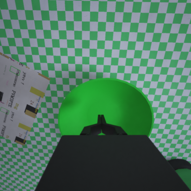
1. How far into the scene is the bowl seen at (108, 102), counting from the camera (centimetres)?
19.0
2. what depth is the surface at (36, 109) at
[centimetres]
20.5
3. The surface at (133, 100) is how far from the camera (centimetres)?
17.0
